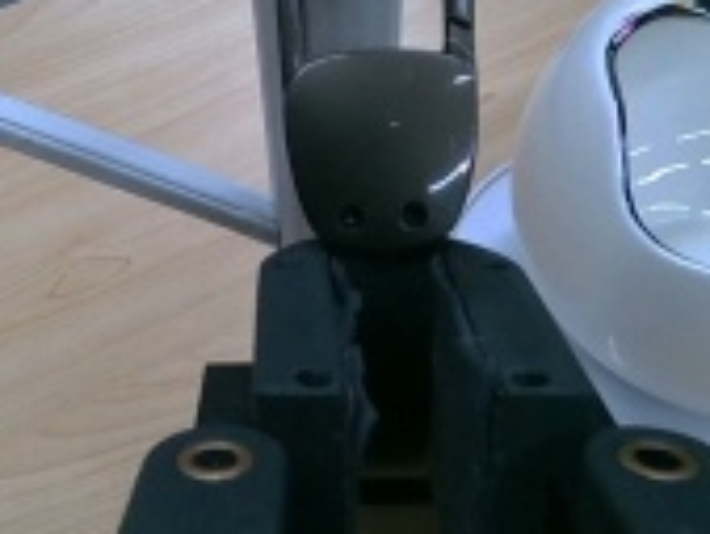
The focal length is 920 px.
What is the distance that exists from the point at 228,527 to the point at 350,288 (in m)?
0.048

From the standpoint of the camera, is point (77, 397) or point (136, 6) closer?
point (77, 397)

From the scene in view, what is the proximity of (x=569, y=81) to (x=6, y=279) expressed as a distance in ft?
0.672

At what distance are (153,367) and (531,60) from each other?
0.224m

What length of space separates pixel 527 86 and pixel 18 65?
0.748 feet

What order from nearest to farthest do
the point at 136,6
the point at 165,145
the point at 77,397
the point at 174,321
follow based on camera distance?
the point at 77,397 → the point at 174,321 → the point at 165,145 → the point at 136,6

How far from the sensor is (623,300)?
0.756 feet

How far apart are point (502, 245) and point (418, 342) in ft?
0.698

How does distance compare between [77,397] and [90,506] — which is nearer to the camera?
[90,506]

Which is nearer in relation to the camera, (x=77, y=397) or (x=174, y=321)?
(x=77, y=397)

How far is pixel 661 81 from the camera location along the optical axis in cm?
28.6

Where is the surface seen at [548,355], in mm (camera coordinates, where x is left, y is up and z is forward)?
(-18, -8, 87)

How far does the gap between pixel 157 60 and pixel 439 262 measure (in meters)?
0.326

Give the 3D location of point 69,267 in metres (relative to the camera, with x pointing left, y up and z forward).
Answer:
(0.104, 0.000, 0.326)

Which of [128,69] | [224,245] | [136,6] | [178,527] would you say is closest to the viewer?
[178,527]

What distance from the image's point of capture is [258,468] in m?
0.072

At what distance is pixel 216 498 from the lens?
0.068 metres

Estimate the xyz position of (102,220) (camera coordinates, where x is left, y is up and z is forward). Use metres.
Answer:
(0.097, 0.018, 0.342)

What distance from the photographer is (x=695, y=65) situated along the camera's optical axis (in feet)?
0.939

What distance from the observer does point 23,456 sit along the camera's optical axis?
0.899 feet

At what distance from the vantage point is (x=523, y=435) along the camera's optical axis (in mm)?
81

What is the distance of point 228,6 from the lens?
0.440 meters

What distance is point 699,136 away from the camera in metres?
0.300
